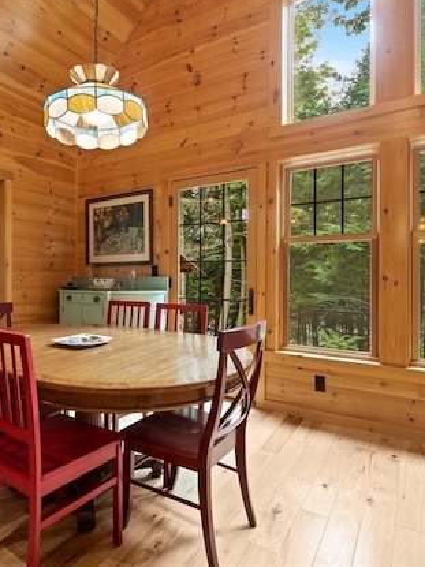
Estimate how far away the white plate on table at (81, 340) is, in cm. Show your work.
Edge pixels: (51, 341), (110, 341)
Physical size: about 32.1 cm
Size in the image = 110 - 51 = 59 px
Focal length: about 370 px
Distance from the camera = focal length * physical size / size in the image = 370 * 32.1 / 59 = 201.3 cm
